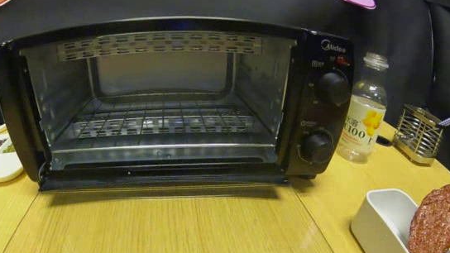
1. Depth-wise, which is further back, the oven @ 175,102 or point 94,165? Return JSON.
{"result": "oven @ 175,102"}
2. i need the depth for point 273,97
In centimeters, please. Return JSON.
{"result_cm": 27.6}
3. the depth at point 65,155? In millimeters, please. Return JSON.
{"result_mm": 247}
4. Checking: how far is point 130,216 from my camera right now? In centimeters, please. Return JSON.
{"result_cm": 22.1}
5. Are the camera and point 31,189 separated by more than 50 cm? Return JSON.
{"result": false}
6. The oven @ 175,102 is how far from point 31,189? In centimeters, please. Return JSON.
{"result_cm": 26.1}
